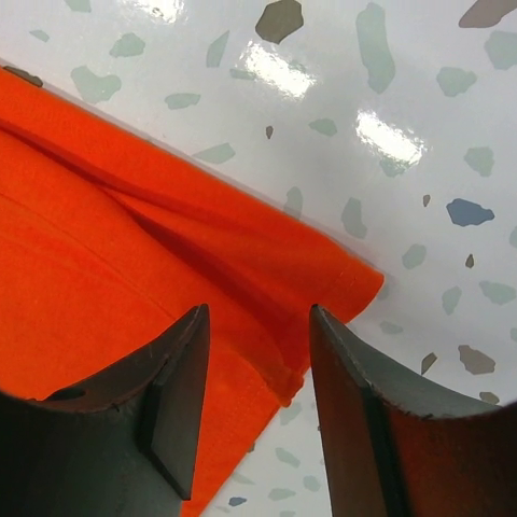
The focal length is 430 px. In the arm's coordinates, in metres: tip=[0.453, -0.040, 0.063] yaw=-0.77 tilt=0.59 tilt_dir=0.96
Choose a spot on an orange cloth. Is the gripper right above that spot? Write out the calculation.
Orange cloth: pixel (65, 239)
Going straight down, the gripper lands at: (269, 274)
Error right in the picture ≈ -0.100 m
Error up in the picture ≈ 0.012 m
Picture right, in the arm's axes = (cos(yaw), sin(yaw)) = (cos(-0.77), sin(-0.77)) = (0.718, -0.696)
Picture up, in the arm's axes = (-sin(yaw), cos(yaw)) = (0.696, 0.718)
Move = error right × picture right + error up × picture up = -0.100 × (0.718, -0.696) + 0.012 × (0.696, 0.718) = (-0.063, 0.078) m
Target = tip + move = (0.453, -0.040) + (-0.063, 0.078) = (0.390, 0.038) m
Length of the move = √((-0.063)² + 0.078²) = 0.100 m
Lined up (within 0.02 m)? 0.100 ≥ 0.02, so no
